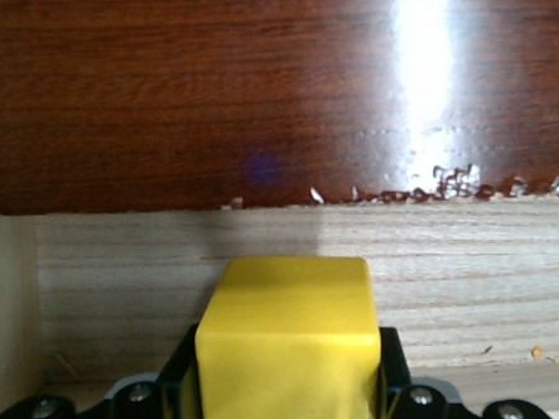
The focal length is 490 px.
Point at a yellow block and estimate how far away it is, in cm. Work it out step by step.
Pixel: (288, 335)
Edge pixels: (200, 367), (377, 367)
Span in the image = 377 - 200 = 177 px
Actual span ≈ 4.9 cm
Depth = focal length · actual span / span in the image = 490 · 4.9 / 177 = 13.6 cm
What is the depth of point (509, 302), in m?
0.23
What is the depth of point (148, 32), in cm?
12.5
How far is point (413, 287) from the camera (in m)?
0.23
